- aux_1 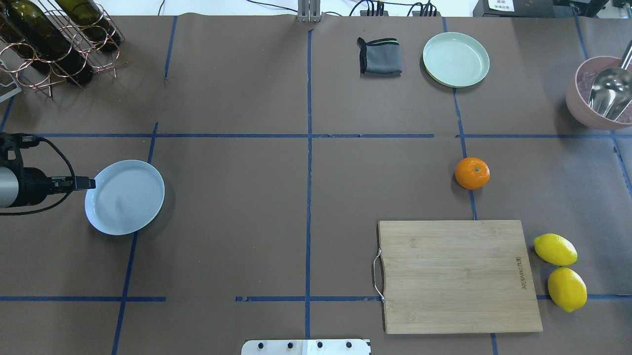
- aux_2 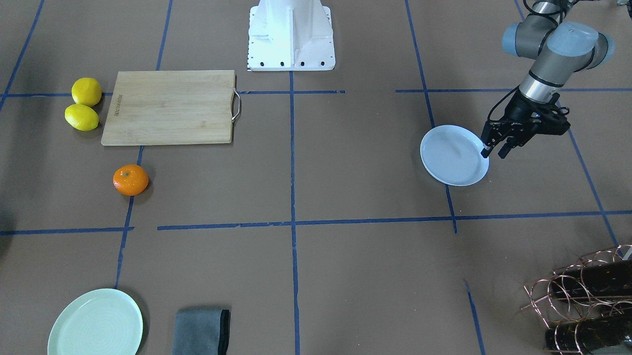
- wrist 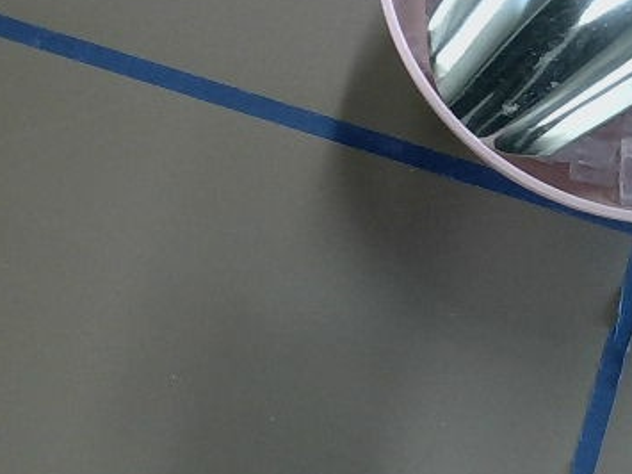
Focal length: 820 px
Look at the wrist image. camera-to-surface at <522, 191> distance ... 0.360 m.
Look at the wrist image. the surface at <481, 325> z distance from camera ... 0.357 m.
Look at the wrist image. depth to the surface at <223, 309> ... 0.370 m.
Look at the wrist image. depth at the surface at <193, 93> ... 0.381 m.
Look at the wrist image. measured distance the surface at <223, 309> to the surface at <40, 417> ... 0.090 m.
